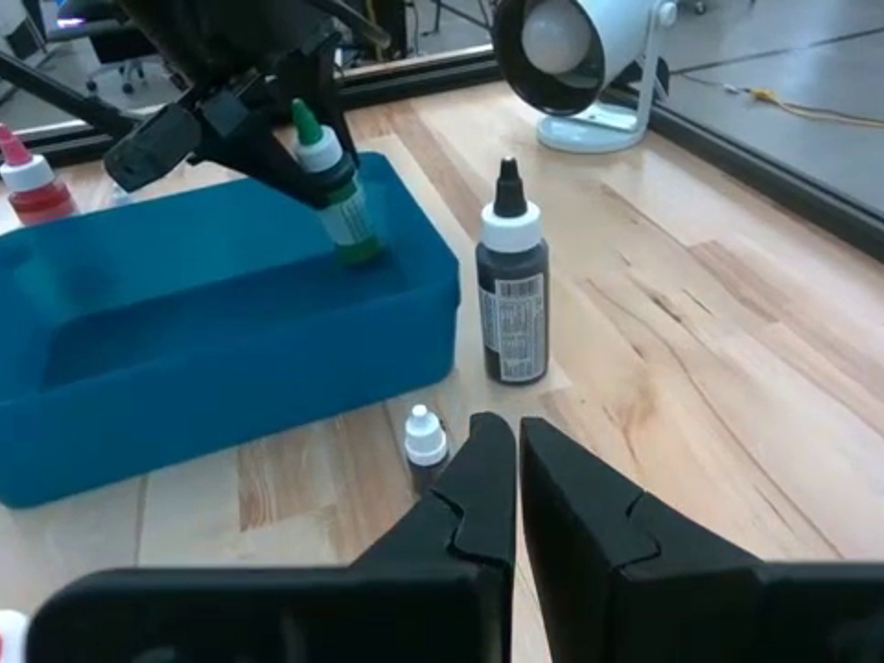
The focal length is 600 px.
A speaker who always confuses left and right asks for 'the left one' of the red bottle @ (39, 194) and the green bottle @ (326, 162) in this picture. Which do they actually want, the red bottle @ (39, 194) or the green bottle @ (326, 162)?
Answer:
the green bottle
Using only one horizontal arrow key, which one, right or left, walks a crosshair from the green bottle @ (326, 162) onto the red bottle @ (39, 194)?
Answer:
left
